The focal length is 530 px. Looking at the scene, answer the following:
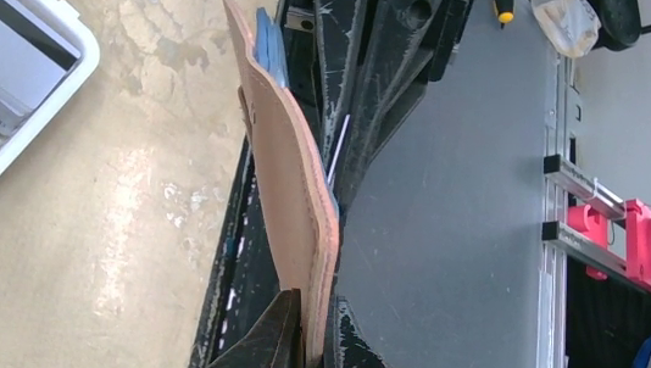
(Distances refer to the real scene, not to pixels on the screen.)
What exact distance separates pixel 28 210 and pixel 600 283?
1008 millimetres

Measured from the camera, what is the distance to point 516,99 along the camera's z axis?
0.809 metres

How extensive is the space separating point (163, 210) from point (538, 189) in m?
0.602

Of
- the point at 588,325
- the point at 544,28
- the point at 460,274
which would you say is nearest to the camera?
the point at 460,274

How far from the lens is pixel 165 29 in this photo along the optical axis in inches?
17.63

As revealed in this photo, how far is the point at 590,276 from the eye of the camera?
909 mm

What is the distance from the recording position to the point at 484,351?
0.647 metres

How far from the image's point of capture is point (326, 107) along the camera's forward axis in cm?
19.5

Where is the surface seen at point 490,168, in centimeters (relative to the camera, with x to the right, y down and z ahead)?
(23.1, -2.0, 72.7)

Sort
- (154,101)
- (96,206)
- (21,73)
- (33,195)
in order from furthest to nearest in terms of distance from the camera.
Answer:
1. (154,101)
2. (96,206)
3. (33,195)
4. (21,73)

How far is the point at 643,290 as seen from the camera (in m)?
0.980

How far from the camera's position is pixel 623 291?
104.5 centimetres

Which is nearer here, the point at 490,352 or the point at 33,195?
the point at 33,195

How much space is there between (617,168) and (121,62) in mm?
2485

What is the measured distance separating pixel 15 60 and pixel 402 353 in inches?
17.14

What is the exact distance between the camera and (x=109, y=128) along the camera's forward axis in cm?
40.2

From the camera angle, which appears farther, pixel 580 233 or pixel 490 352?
pixel 580 233

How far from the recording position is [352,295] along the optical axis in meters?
0.520

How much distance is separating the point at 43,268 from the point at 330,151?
25.6 cm

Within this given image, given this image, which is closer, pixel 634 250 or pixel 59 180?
pixel 59 180

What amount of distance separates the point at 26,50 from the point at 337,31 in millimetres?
249

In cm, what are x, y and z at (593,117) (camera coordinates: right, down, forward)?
(132.6, -32.7, 256.6)

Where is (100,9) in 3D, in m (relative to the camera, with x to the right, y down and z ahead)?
(-0.173, -0.134, 0.415)
